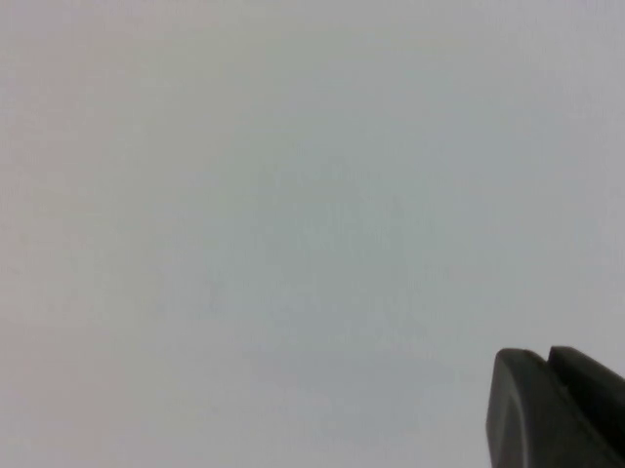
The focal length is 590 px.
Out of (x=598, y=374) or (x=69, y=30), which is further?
(x=69, y=30)

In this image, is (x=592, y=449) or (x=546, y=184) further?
(x=546, y=184)

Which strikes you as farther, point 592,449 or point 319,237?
point 319,237

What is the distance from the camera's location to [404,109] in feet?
1.073

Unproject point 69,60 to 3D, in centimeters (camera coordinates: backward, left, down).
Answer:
(-33.1, 13.3, -10.1)

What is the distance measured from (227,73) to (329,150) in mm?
71

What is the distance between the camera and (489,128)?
0.326 m

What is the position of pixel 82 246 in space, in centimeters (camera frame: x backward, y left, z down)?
(-34.2, 13.1, 0.2)

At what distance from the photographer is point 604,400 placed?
0.294 feet

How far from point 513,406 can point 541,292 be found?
25.3 cm

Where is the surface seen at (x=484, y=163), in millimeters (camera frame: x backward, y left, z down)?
(-328, -97, -44)

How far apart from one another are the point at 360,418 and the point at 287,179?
144mm

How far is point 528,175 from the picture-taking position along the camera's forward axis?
0.327m

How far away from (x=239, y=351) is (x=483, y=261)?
148mm

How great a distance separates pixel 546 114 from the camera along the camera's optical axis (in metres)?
0.324

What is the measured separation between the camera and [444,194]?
1.082ft

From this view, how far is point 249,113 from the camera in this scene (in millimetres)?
330

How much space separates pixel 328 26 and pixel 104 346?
0.223 m

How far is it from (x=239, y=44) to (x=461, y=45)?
0.121 metres

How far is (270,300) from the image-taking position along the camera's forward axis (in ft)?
1.110

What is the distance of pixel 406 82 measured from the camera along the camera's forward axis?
32.6cm
